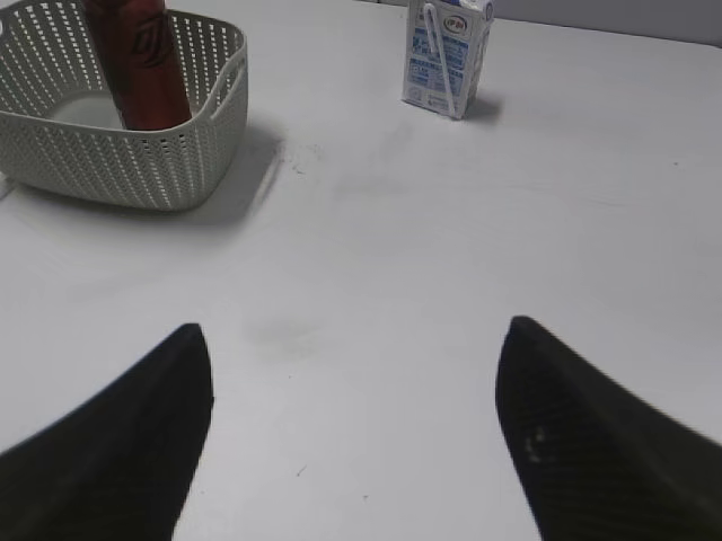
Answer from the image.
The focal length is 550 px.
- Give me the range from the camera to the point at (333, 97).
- 53.2 cm
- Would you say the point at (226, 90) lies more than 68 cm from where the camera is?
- no
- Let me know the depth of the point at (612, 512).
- 7.7 cm
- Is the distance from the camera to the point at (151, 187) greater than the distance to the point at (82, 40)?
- no
